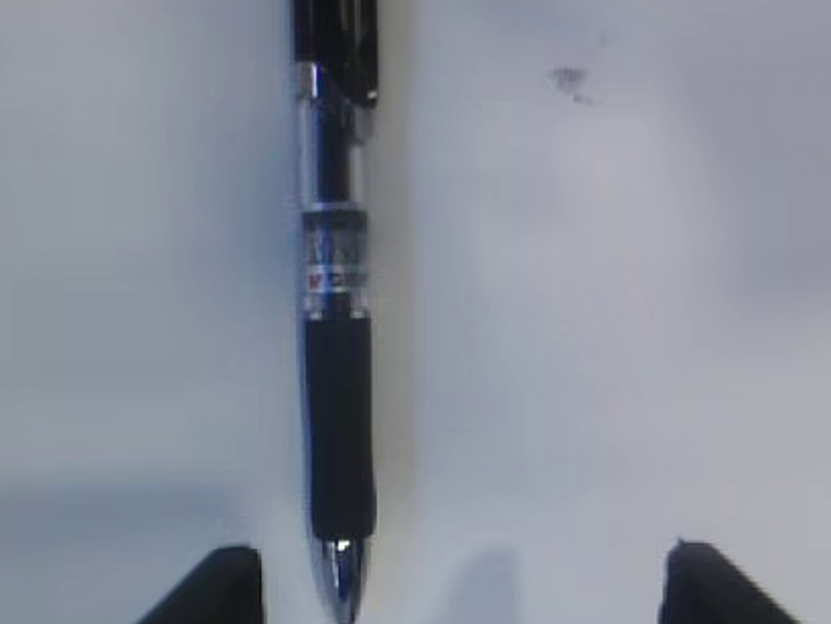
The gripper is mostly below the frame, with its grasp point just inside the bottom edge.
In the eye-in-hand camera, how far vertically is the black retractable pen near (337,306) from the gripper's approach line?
Go 22 millimeters up.
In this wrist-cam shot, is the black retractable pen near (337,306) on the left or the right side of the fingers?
left
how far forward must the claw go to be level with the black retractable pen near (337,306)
The black retractable pen near (337,306) is 54 millimeters ahead.
